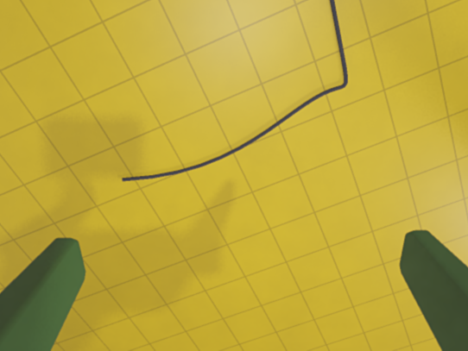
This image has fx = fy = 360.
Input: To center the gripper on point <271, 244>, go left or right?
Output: Right
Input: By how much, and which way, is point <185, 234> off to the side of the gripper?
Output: Left: 0.058m
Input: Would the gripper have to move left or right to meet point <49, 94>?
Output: Left
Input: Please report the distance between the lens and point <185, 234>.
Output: 0.386m
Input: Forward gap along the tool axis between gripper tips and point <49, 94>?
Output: 0.221m
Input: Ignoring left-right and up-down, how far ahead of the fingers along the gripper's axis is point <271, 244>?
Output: 0.229m
